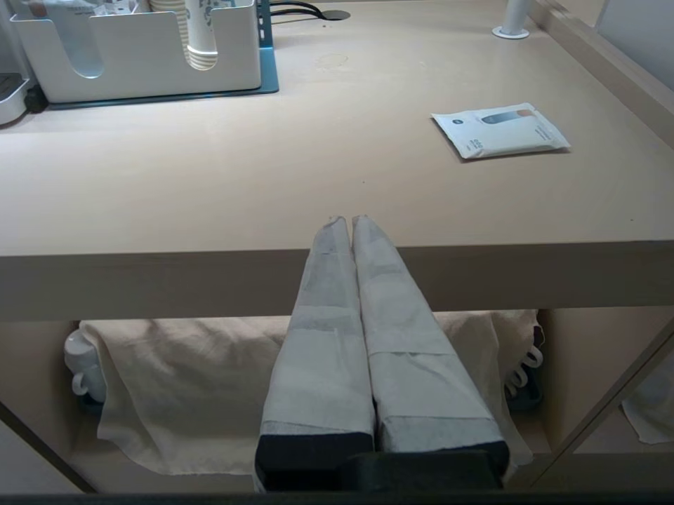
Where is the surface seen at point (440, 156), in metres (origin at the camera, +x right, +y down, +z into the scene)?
(0.110, -0.105, 0.504)

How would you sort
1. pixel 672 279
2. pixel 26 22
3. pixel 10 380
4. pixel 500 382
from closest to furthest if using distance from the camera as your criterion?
1. pixel 672 279
2. pixel 26 22
3. pixel 10 380
4. pixel 500 382

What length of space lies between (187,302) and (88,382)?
1.361ft

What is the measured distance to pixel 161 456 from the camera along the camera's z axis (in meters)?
0.75

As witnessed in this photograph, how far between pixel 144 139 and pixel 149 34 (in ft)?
0.43

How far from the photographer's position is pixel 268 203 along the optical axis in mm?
439

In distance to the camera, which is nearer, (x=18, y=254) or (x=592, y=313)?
(x=18, y=254)

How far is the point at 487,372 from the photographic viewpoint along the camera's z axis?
726 millimetres

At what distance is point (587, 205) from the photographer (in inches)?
17.56

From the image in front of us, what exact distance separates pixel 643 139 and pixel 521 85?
16.9cm

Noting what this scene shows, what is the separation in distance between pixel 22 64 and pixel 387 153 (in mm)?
473

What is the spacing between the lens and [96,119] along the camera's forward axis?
1.817 feet

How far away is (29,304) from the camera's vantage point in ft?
1.42

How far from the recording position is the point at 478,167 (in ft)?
1.60

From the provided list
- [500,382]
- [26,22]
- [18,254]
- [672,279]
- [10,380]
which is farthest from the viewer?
[500,382]

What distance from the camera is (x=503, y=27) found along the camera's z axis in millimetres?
760

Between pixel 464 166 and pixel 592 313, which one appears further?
pixel 592 313

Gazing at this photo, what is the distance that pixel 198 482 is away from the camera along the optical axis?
30.52 inches

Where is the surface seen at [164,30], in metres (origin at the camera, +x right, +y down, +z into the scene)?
(-0.208, -0.267, 0.538)

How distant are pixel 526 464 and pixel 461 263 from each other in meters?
0.56

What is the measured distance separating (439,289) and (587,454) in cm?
57.3

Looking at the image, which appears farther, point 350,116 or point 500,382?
point 500,382

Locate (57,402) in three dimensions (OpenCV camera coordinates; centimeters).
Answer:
(-44.8, 24.0, 69.7)
